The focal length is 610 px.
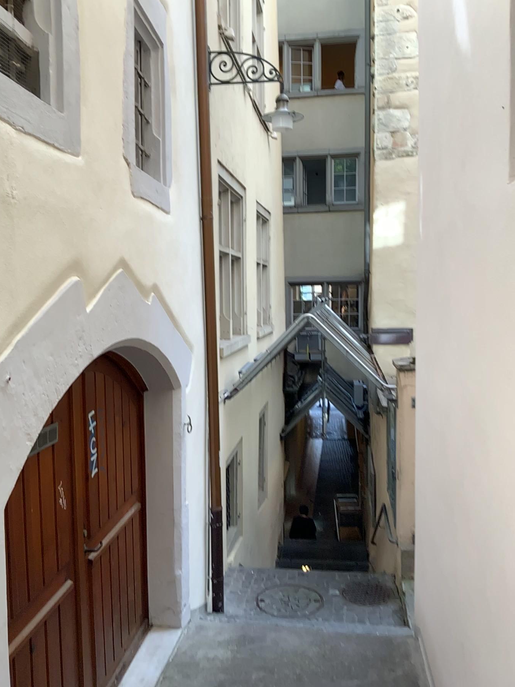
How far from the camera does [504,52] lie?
83.6 inches

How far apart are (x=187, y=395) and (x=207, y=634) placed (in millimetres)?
1738

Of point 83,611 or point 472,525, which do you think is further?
point 83,611

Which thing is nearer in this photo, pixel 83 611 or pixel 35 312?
pixel 35 312

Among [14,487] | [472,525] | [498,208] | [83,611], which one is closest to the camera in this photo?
[498,208]

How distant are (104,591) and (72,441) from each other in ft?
3.57

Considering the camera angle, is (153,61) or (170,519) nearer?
(153,61)

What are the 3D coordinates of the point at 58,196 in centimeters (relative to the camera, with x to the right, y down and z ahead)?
(-77, -57, 238)

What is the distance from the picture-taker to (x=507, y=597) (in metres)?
2.10

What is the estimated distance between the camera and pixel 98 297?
112 inches

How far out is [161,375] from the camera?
4.13m

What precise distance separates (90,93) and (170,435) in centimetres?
245

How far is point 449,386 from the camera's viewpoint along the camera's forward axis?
323cm

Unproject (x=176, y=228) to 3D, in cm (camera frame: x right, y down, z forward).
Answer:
(-58, -82, 439)

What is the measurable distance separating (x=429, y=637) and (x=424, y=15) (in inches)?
157

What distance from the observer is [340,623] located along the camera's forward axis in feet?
15.3

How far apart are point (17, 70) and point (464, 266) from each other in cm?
205

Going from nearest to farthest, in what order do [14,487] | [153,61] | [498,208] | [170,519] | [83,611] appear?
[498,208]
[14,487]
[83,611]
[153,61]
[170,519]

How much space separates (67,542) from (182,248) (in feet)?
7.50

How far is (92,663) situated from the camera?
3.48 metres

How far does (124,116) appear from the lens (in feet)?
10.2

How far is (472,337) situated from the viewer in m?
2.70

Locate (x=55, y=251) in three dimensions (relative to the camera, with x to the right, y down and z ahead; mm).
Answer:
(-776, -353, 2364)
